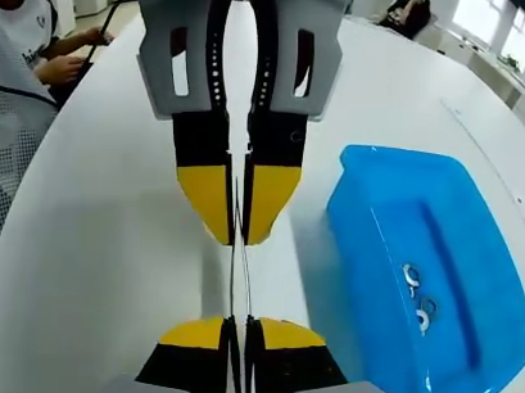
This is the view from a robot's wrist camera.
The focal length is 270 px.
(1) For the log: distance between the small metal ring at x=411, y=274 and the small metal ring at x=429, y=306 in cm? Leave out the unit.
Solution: 2.8
